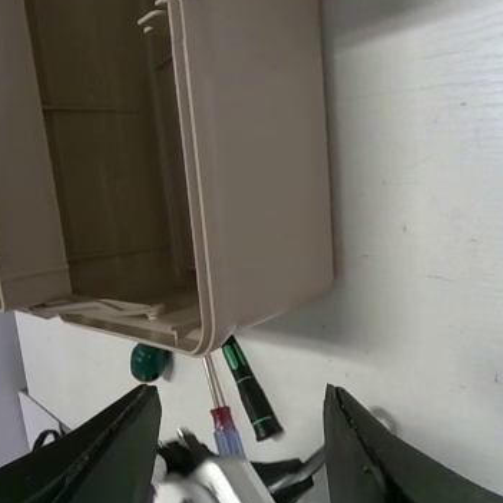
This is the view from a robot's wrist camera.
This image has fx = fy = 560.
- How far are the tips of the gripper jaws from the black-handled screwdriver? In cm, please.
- 28.0 cm
